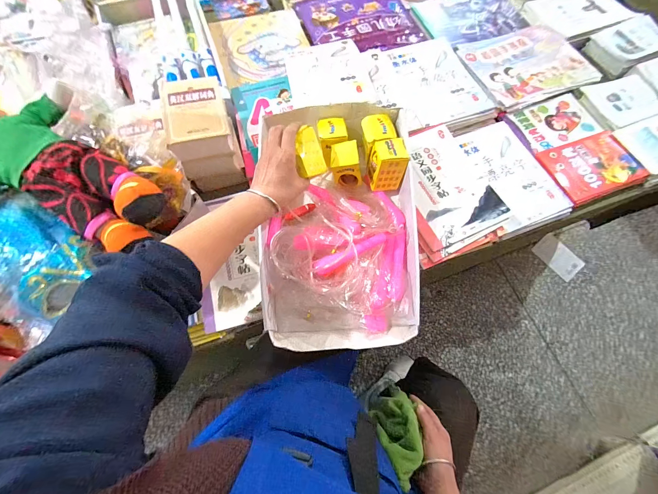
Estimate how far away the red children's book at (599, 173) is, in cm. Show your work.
Endpoints: (535, 154), (649, 174)
Physical span ≈ 26.5 cm
Apparent span = √((649 - 535)² + (174 - 154)²) = 116 px
Focal length ≈ 290 px
Distance = focal length · physical span / apparent span = 290 · 26.5 / 116 = 66.2 cm
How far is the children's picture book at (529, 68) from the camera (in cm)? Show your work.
Endpoints: (457, 50), (601, 77)
Physical span ≈ 39.6 cm
Apparent span = √((601 - 457)² + (77 - 50)²) = 147 px
Distance = focal length · physical span / apparent span = 290 · 39.6 / 147 = 78.1 cm
